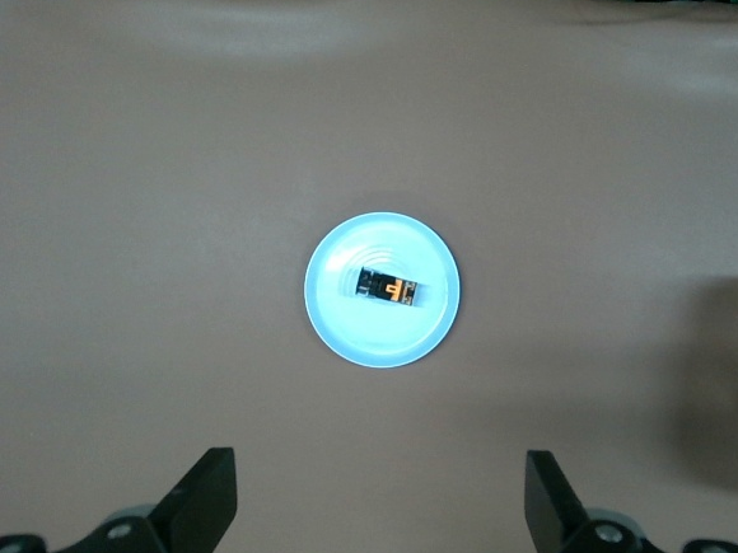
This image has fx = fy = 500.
Distance, please: fingertips to the switch at (388,286). Report lengths in cm. Roughly is fine. Say it as you would aloud.
forty-one centimetres
